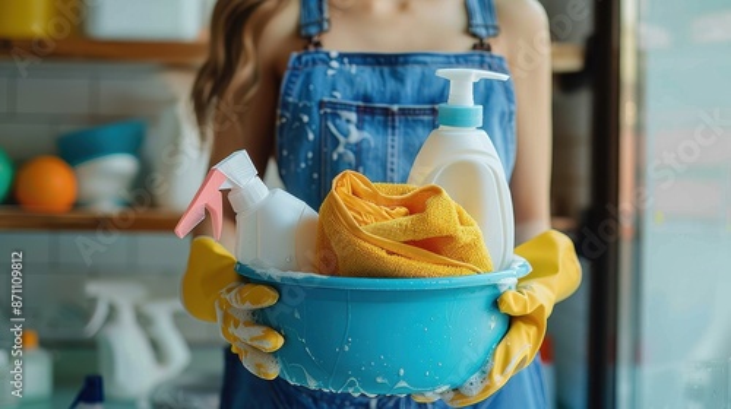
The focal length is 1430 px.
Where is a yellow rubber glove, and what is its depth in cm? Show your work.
Position in the image: (231, 306)
Endpoints: (190, 244), (277, 376)
Size in the image = √((277 − 190)² + (376 − 244)²) = 158 px
Actual size ≈ 17.5 cm
Distance from the camera = focal length × actual size / size in the image = 1430 × 17.5 / 158 = 158.4 cm
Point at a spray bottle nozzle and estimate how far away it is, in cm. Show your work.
Position in the image: (212, 193)
Endpoints: (180, 237), (246, 154)
Size in the image = √((246 − 180)² + (237 − 154)²) = 106 px
Actual size ≈ 11.4 cm
Distance from the camera = focal length × actual size / size in the image = 1430 × 11.4 / 106 = 153.8 cm
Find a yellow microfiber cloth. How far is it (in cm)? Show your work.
Position in the image: (396, 231)
Endpoints: (319, 219), (484, 246)
Size in the image = √((484 − 319)² + (246 − 219)²) = 167 px
Actual size ≈ 17.0 cm
Distance from the camera = focal length × actual size / size in the image = 1430 × 17.0 / 167 = 145.6 cm
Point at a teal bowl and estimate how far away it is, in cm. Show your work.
Position in the image: (386, 330)
Endpoints: (258, 322), (506, 327)
Size in the image = √((506 − 258)² + (327 − 322)²) = 248 px
Actual size ≈ 25.8 cm
Distance from the camera = focal length × actual size / size in the image = 1430 × 25.8 / 248 = 148.8 cm
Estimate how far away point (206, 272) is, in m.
1.738
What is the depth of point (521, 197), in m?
1.937
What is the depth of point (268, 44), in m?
1.980
